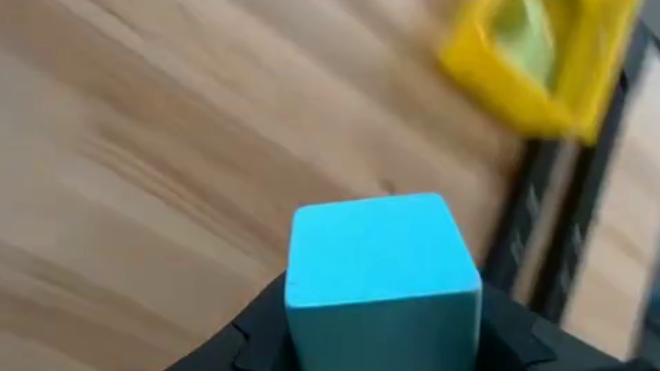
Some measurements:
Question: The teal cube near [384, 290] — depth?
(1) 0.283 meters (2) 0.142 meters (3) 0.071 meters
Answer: (3)

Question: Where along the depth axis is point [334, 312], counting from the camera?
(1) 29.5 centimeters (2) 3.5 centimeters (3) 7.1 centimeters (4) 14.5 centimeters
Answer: (3)

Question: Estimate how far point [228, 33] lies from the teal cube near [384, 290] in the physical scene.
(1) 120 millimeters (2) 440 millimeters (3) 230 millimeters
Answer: (3)

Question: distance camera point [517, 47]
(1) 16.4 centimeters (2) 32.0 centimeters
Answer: (2)

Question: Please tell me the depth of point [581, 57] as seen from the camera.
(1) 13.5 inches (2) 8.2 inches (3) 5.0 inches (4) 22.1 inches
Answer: (1)

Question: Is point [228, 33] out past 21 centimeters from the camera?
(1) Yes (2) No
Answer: (1)

